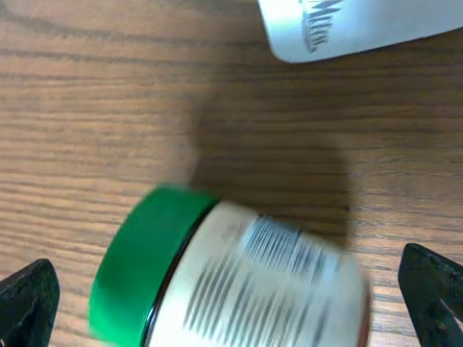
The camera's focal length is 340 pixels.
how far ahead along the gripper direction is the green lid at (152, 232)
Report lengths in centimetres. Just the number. 1.2
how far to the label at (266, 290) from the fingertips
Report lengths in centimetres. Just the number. 1.3
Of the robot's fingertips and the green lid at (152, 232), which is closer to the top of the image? the green lid at (152, 232)
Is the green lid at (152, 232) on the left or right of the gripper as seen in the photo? left
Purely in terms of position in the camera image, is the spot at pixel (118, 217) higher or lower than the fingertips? higher
